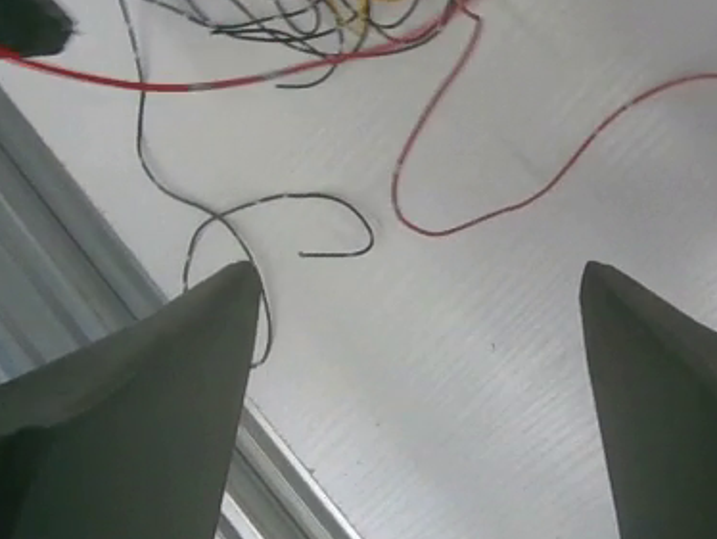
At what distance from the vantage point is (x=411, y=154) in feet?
0.942

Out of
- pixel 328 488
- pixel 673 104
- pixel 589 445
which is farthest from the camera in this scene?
pixel 328 488

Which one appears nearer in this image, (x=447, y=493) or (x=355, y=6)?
(x=355, y=6)

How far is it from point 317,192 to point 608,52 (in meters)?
0.126

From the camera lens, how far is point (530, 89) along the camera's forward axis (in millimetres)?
264

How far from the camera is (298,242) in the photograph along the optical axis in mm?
314

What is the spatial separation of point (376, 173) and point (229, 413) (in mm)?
172

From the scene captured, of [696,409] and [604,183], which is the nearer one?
[696,409]

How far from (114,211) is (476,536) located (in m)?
0.212

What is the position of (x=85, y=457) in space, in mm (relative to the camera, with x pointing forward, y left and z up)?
(82, 28, -19)

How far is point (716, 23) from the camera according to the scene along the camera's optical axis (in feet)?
0.772

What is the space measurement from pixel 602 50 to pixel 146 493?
217 millimetres

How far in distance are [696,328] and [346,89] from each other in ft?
0.688

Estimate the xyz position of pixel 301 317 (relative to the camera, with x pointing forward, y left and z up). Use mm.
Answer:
(320, 23, -19)

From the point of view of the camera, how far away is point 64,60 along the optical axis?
1.133 ft

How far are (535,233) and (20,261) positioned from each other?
254 mm

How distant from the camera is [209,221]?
0.329 m

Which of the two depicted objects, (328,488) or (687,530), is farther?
(328,488)

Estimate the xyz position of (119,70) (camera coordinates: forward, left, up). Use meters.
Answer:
(0.334, 0.105, 0.089)

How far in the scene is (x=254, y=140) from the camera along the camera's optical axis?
12.35 inches

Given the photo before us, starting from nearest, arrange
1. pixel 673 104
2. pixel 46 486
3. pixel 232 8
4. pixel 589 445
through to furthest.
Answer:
pixel 46 486
pixel 673 104
pixel 589 445
pixel 232 8

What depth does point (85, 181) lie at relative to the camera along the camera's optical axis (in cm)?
35.2

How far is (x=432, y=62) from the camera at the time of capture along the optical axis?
0.909ft
